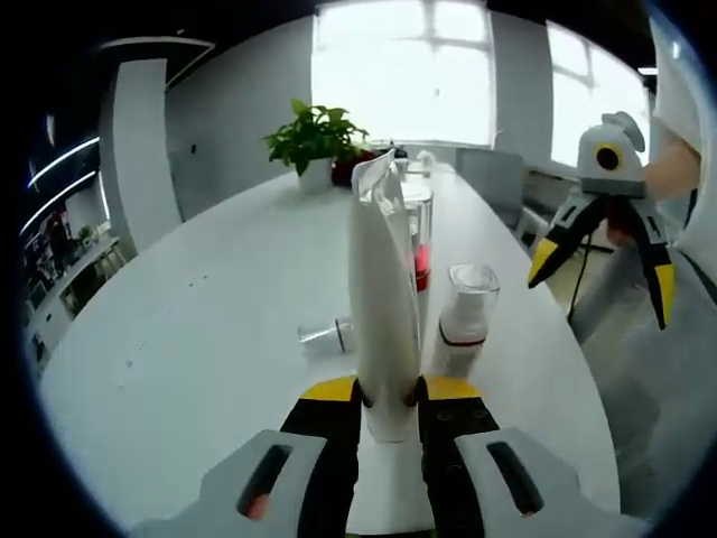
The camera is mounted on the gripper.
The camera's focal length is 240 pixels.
Quick one: depth of pixel (420, 167)? Answer: I'd say 128.0cm.
Quick one: depth of pixel (212, 233)? Answer: I'd say 56.3cm.
Quick one: depth of pixel (185, 322)? Answer: I'd say 25.9cm.
Quick one: depth of pixel (318, 177)? Answer: I'd say 78.3cm.
Quick one: depth of pixel (378, 382)? Answer: I'd say 9.1cm.
